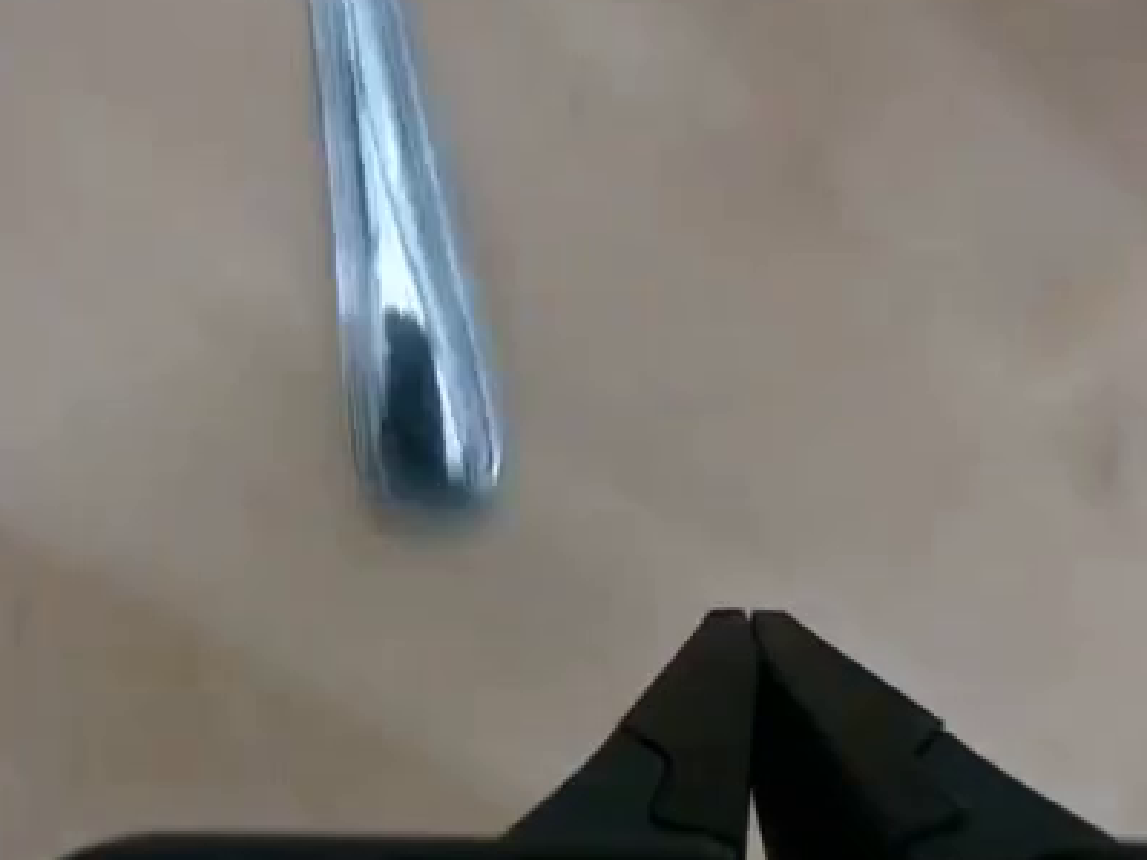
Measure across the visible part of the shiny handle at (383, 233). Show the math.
True span ~ 1.6 cm
Edge pixels: (335, 240), (452, 224)
Span in pixels = sqrt((452 - 335)**2 + (240 - 224)**2) = 118 px
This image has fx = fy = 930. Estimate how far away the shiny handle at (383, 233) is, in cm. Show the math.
Depth = focal length * true span / span in pixels = 930 * 1.6 / 118 = 12.6 cm
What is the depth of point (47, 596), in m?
0.119
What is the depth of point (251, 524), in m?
0.126
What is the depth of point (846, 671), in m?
0.085
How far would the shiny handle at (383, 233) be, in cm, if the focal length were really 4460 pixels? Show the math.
Depth = focal length * true span / span in pixels = 4460 * 1.6 / 118 = 60.5 cm
